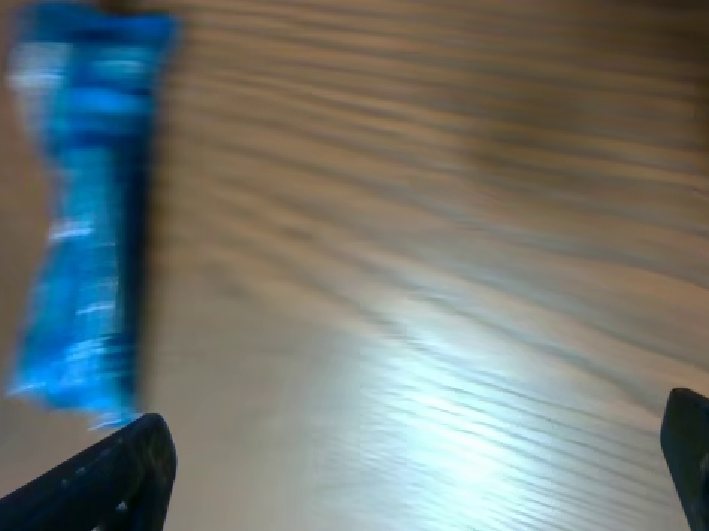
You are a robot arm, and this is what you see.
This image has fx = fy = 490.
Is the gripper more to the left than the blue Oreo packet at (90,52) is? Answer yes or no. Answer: no
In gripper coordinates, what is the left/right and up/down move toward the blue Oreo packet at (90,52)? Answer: left by 0.121 m, up by 0.069 m
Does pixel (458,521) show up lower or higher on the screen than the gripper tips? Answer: lower
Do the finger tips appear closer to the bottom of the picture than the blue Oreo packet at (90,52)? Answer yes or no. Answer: yes
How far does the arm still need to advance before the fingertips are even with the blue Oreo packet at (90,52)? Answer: 0.130 m
